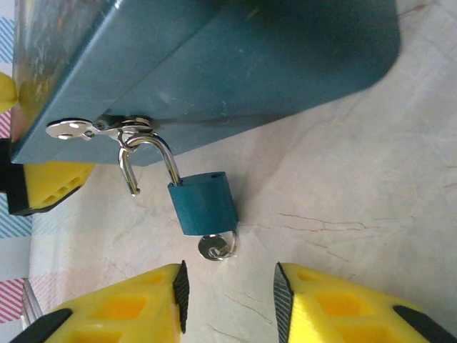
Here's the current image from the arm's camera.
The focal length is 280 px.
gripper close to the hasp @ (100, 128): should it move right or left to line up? left
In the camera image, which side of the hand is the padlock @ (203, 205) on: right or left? left
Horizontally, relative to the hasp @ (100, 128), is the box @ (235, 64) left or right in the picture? right
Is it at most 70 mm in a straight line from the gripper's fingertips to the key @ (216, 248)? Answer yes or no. Yes
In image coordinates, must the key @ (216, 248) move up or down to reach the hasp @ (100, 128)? up
